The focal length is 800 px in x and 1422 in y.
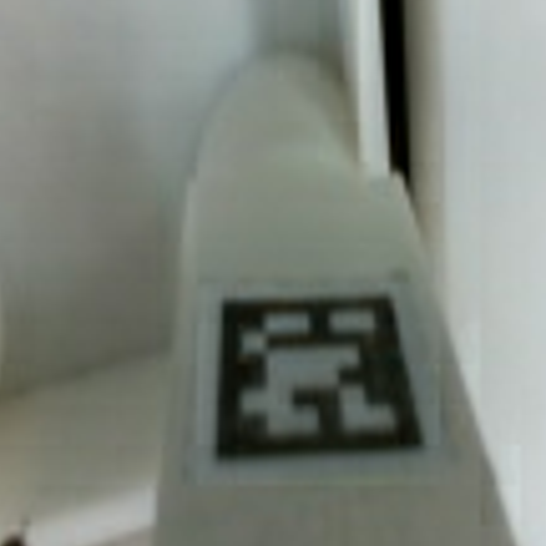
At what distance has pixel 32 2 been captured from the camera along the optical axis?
139 millimetres

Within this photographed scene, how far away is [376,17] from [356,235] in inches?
0.80

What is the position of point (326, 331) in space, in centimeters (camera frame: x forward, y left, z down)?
(9.4, -0.6, 0.4)

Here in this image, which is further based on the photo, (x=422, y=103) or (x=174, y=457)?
(x=422, y=103)

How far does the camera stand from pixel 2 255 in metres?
0.151

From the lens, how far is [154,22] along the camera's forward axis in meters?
0.141

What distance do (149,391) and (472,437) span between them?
8.2 cm

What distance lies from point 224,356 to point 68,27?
2.54 inches

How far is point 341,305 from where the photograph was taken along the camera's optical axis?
0.097 meters

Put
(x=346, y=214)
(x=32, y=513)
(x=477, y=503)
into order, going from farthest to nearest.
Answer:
(x=32, y=513) > (x=346, y=214) > (x=477, y=503)

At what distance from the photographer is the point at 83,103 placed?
144mm

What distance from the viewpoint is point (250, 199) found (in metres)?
0.116

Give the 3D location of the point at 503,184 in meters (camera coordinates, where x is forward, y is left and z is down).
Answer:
(0.123, -0.036, -0.008)

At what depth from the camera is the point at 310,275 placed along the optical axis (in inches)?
4.02

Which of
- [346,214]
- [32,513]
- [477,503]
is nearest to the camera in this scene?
[477,503]

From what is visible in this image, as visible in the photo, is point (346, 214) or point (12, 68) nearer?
point (346, 214)

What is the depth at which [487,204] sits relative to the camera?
124 millimetres

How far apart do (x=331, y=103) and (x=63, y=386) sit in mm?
61

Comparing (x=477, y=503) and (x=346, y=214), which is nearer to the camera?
(x=477, y=503)

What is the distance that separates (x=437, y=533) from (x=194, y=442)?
0.026 m

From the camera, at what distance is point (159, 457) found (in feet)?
0.458

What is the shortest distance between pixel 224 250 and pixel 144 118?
0.145 feet

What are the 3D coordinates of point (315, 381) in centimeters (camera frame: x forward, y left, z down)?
(8.8, -0.5, 0.7)
